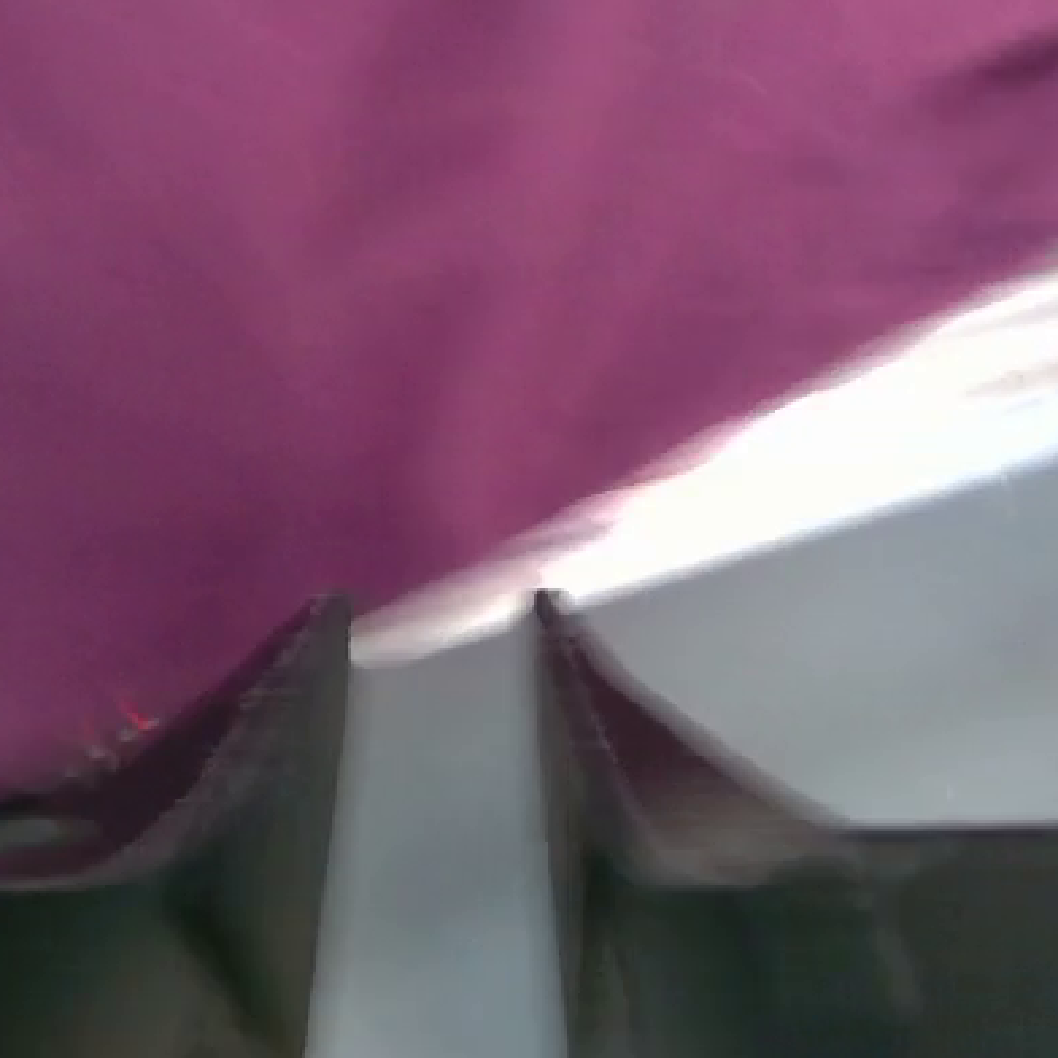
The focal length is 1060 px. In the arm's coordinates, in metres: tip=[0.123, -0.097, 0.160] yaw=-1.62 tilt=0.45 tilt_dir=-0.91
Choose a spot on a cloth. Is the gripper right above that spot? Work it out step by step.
Cloth: at (192, 195)
Where the gripper would land: (276, 255)
Offset right in the picture ≈ -0.017 m
Offset up in the picture ≈ 0.016 m
Picture right, in the arm's axes = (cos(yaw), sin(yaw)) = (cos(-1.62), sin(-1.62)) = (-0.049, -0.999)
Picture up, in the arm's axes = (-sin(yaw), cos(yaw)) = (0.999, -0.049)
Move = offset right × picture right + offset up × picture up = -0.017 × (-0.049, -0.999) + 0.016 × (0.999, -0.049) = (0.017, 0.016) m
Goal = tip + move = (0.123, -0.097) + (0.017, 0.016) = (0.140, -0.081) m
Distance to move = √(0.017² + 0.016²) = 0.023 m
Lined up (within 0.02 m)? 0.023 ≥ 0.02, so no
